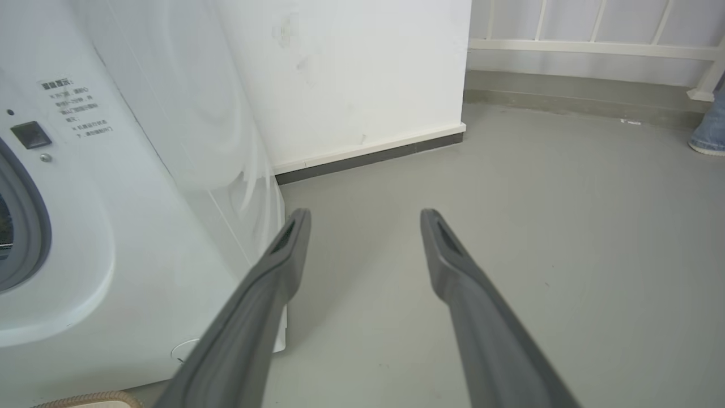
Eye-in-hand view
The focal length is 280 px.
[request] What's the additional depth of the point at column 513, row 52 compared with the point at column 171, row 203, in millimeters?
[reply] 1070 millimetres
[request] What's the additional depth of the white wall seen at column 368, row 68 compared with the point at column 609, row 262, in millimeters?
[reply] 223 millimetres
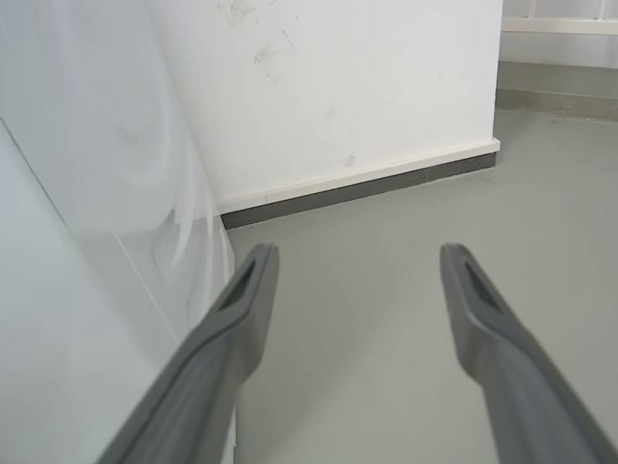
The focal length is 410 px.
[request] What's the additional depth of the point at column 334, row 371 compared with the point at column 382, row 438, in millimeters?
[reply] 99 millimetres
